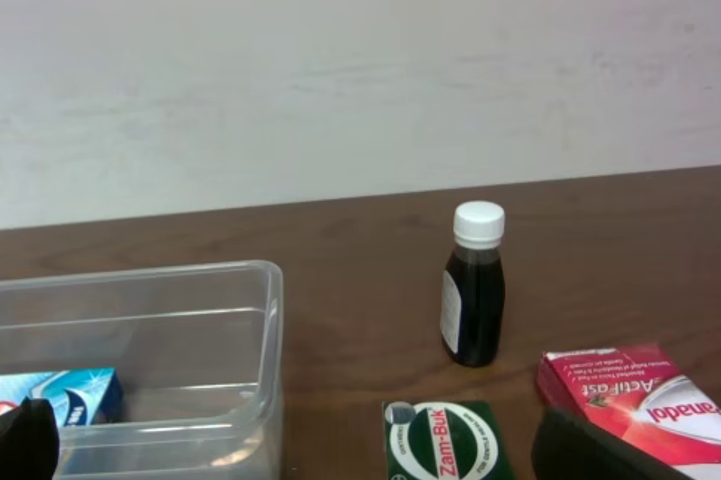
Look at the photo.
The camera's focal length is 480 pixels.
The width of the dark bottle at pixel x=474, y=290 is 3.9 cm.
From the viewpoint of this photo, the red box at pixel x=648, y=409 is 25.2 cm away.
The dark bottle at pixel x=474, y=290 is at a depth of 30.8 cm.
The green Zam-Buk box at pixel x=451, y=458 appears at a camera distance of 25.0 cm.
